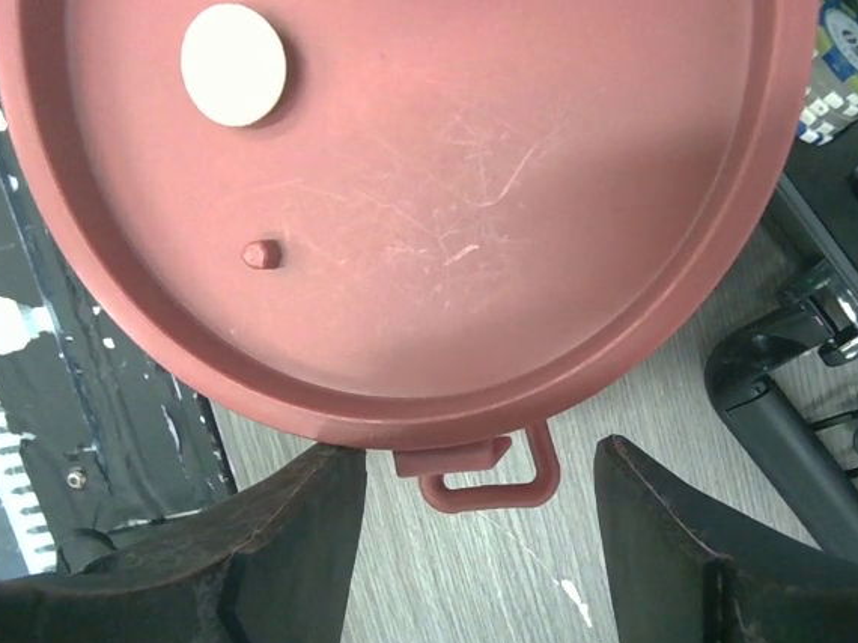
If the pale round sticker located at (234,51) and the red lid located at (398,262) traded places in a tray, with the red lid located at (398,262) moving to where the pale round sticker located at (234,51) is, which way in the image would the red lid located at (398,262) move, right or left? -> left
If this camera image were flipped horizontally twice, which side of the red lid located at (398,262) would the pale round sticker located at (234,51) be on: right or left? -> left
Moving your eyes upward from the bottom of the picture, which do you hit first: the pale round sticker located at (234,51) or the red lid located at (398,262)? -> the red lid
